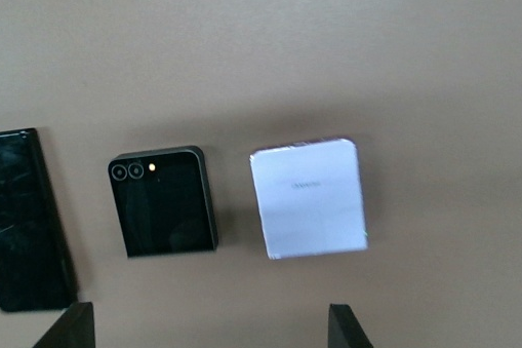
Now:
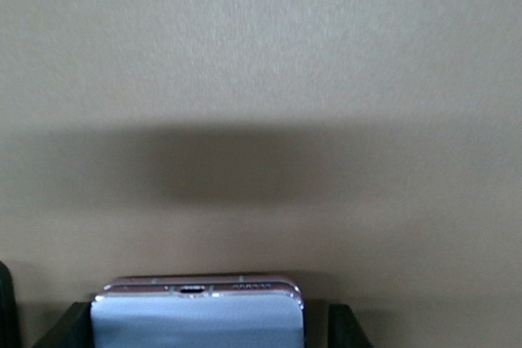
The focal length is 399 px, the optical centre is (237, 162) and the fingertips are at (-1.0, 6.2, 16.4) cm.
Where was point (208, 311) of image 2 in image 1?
[308, 154]
